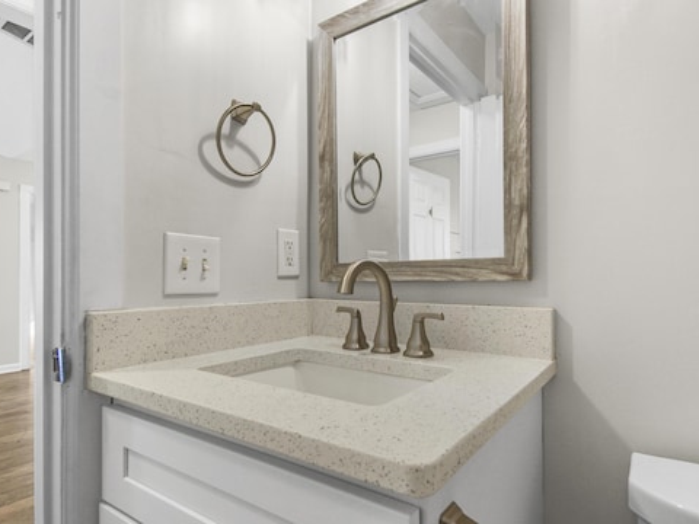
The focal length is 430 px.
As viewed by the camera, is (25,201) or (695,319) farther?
(25,201)

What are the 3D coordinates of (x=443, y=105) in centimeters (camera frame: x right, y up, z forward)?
(23, 37, 101)

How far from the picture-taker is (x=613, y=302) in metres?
0.79

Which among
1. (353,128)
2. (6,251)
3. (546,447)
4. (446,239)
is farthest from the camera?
(6,251)

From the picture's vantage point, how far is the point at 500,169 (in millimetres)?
916

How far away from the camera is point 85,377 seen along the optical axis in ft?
2.61

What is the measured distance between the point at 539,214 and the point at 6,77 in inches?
141

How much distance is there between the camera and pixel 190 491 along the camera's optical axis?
630 mm

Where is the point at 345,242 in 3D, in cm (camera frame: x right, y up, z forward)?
(-1, 5, 119)

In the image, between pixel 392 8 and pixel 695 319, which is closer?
pixel 695 319

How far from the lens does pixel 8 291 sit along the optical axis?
4.34m

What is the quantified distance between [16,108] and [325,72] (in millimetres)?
3340

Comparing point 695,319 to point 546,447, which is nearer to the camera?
point 695,319

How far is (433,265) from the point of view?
1018 mm

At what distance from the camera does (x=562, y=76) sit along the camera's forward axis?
0.85 m

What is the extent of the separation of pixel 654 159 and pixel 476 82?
0.40 meters

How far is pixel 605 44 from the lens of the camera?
807 millimetres

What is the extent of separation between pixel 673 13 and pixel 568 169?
316mm

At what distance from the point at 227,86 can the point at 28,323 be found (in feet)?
15.1

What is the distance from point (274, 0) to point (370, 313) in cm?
88

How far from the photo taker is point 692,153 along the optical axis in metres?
0.72

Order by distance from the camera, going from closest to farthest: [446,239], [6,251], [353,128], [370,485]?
[370,485] → [446,239] → [353,128] → [6,251]

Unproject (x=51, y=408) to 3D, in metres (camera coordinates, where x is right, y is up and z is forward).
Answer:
(-0.54, -0.27, 0.81)
